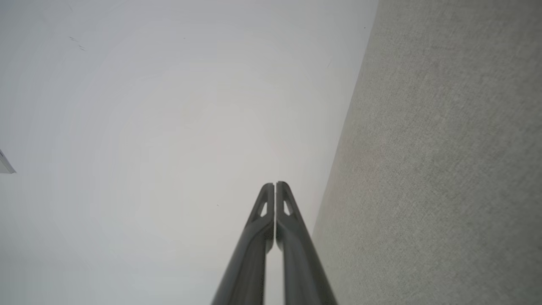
How far back from the lens is the surface at (444,164)?
0.160 metres
How far from the surface at (409,115) is the surface at (477,109)?
0.069 metres
What's the distance to the surface at (375,42) from the camera position?
0.292 metres
the surface at (373,294) vs the surface at (409,115), which is further away
The surface at (373,294)
How far is the surface at (477,109) from where the picture was taken?
0.136 metres
